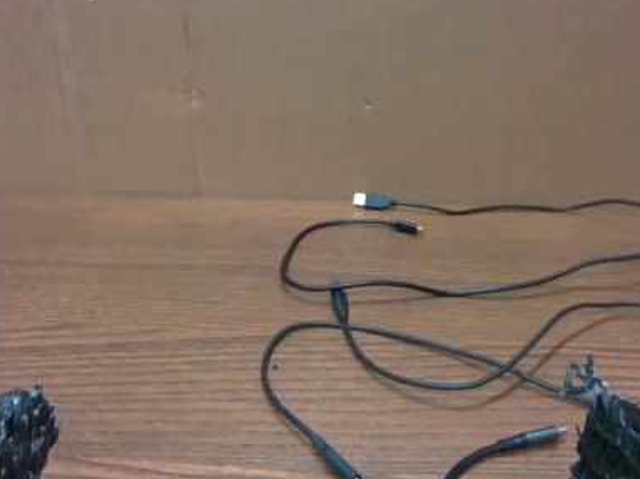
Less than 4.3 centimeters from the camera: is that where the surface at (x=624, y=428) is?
No
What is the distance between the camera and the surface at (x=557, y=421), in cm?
About 33.7 centimeters
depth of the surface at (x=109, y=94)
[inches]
About 23.6 inches
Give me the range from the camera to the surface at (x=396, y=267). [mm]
About 500 millimeters
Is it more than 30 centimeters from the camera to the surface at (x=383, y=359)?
Yes
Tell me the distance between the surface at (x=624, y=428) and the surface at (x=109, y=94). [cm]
About 61.8 centimeters
